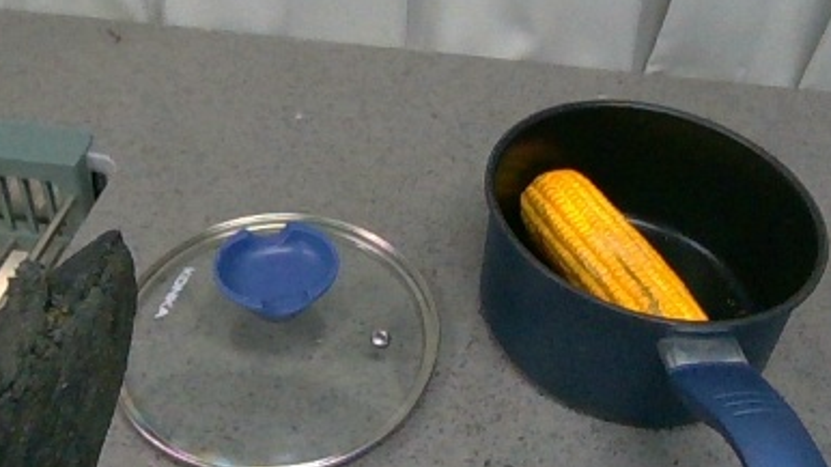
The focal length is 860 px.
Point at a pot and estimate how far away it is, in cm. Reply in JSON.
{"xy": [735, 222], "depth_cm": 49.3}
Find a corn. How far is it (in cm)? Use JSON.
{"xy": [601, 255], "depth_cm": 43.6}
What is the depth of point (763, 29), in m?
0.680
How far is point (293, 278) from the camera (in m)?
0.430
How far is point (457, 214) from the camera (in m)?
0.549
